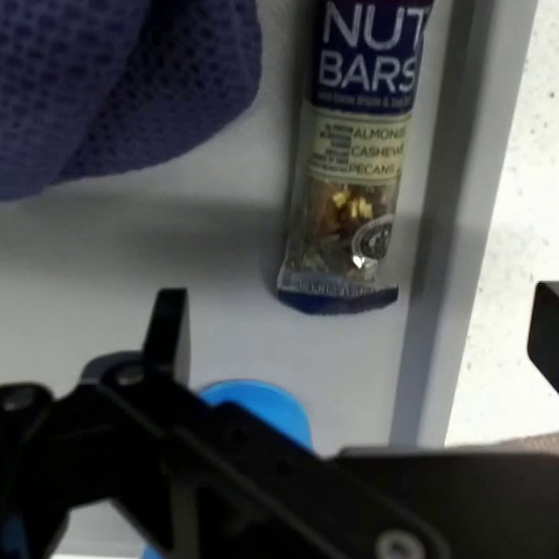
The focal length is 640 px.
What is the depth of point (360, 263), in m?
0.226
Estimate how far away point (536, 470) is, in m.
0.088
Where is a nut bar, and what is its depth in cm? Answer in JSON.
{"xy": [357, 137], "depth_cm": 20.1}
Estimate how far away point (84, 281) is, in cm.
26.2
